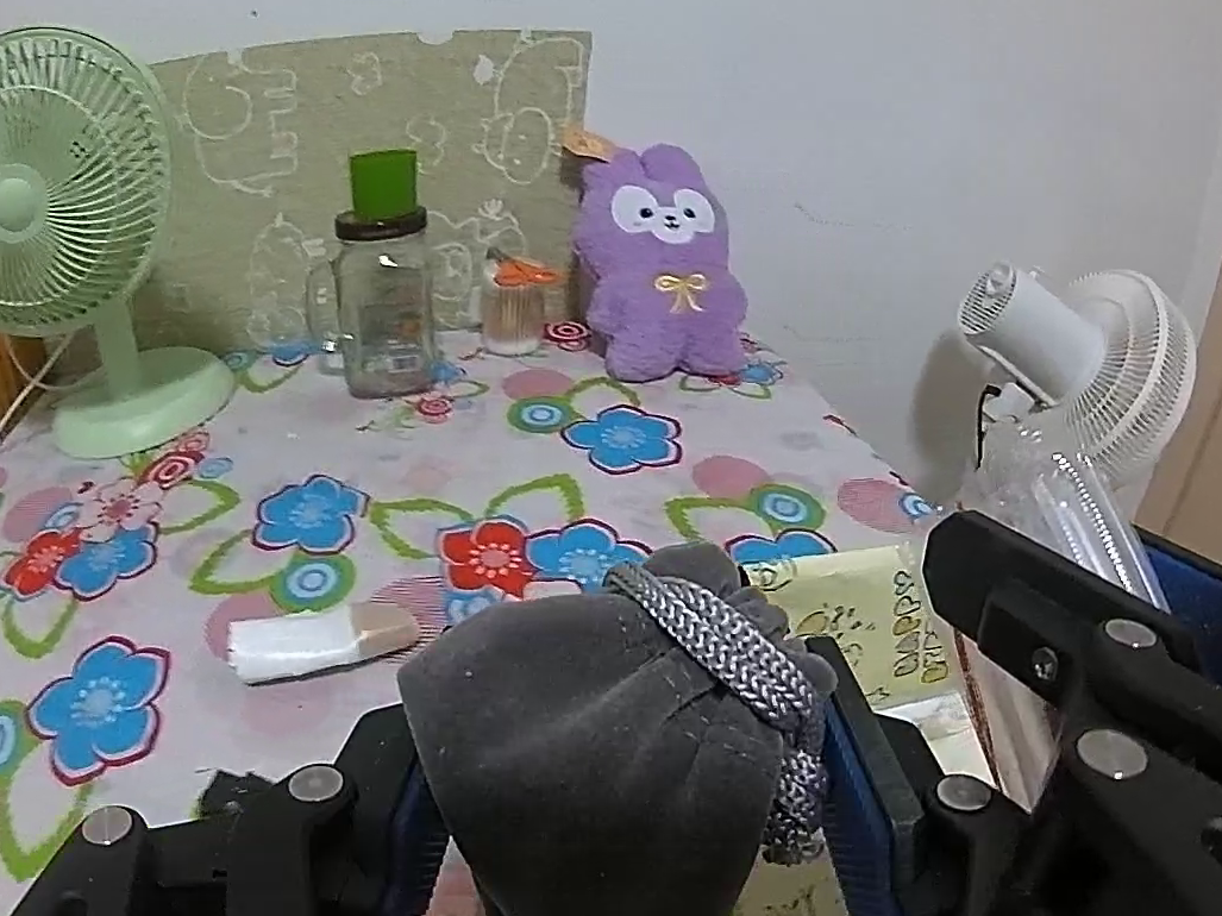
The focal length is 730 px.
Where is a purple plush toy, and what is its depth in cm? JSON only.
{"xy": [649, 234], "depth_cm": 59.1}
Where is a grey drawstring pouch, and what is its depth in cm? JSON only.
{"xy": [609, 782], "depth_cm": 7.9}
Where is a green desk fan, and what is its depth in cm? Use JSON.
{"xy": [41, 149], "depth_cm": 30.8}
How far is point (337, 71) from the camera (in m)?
0.542
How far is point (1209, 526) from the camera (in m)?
0.979
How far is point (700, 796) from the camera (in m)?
0.081
